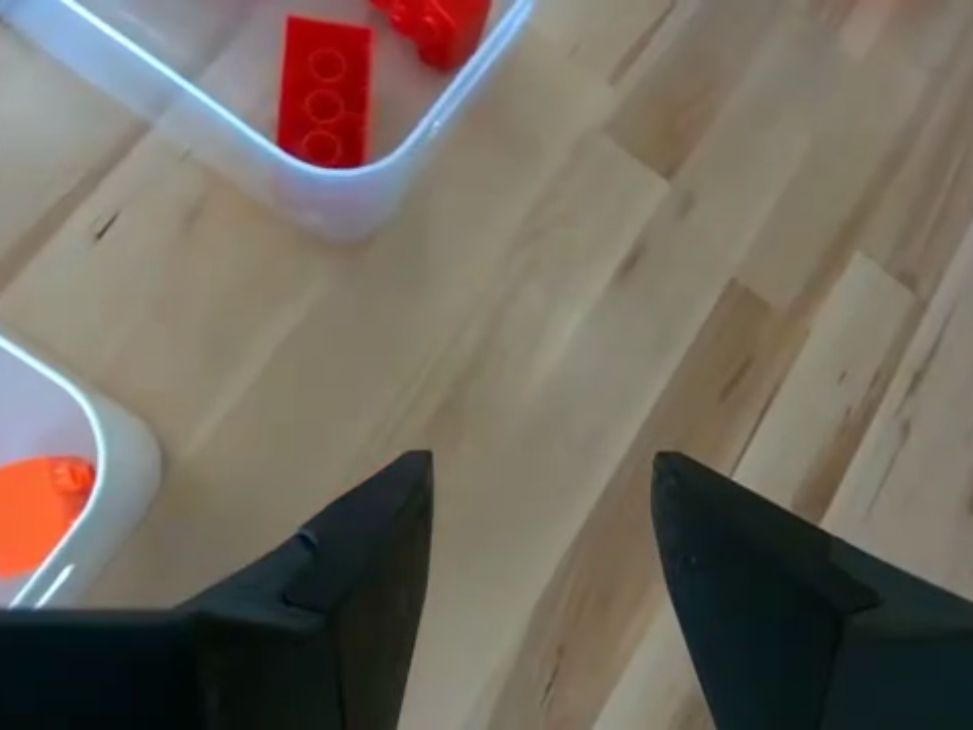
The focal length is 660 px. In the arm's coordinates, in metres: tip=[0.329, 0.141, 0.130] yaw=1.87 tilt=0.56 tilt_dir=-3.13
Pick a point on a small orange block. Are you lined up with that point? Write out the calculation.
Small orange block: at (31, 495)
Spot straight below the gripper: (456, 492)
Offset right in the picture ≈ -0.127 m
Offset up in the picture ≈ -0.002 m
Picture right, in the arm's axes = (cos(yaw), sin(yaw)) = (cos(1.87), sin(1.87)) = (-0.295, 0.956)
Picture up, in the arm's axes = (-sin(yaw), cos(yaw)) = (-0.956, -0.295)
Move = offset right * picture right + offset up * picture up = -0.127 * (-0.295, 0.956) + (-0.002) * (-0.956, -0.295) = (0.039, -0.121) m
Target = tip + move = (0.329, 0.141) + (0.039, -0.121) = (0.368, 0.020) m
Length of the move = sqrt(0.039^2 + (-0.121)^2) = 0.127 m
Lined up (within 0.02 m)? 0.127 >= 0.02, so no
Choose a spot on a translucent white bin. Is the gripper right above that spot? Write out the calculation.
Translucent white bin: at (207, 49)
Spot straight below the gripper: (456, 492)
Offset right in the picture ≈ -0.098 m
Offset up in the picture ≈ 0.166 m
Picture right, in the arm's axes = (cos(yaw), sin(yaw)) = (cos(1.87), sin(1.87)) = (-0.295, 0.956)
Picture up, in the arm's axes = (-sin(yaw), cos(yaw)) = (-0.956, -0.295)
Move = offset right * picture right + offset up * picture up = -0.098 * (-0.295, 0.956) + 0.166 * (-0.956, -0.295) = (-0.130, -0.143) m
Target = tip + move = (0.329, 0.141) + (-0.130, -0.143) = (0.199, -0.002) m
Length of the move = sqrt((-0.130)^2 + (-0.143)^2) = 0.193 m
Lined up (within 0.02 m)? 0.193 >= 0.02, so no
